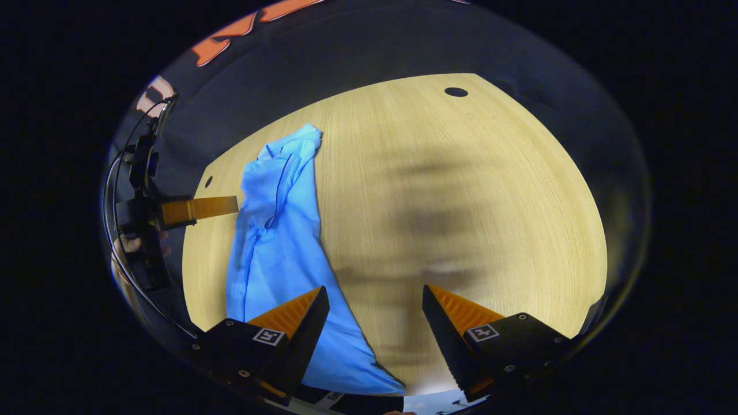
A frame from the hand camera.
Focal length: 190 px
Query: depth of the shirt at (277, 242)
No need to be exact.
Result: 25 centimeters
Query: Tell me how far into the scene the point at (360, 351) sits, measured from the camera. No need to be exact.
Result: 16 centimeters
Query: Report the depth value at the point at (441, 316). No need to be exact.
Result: 10 centimeters
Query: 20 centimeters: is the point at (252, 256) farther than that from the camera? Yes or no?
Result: yes
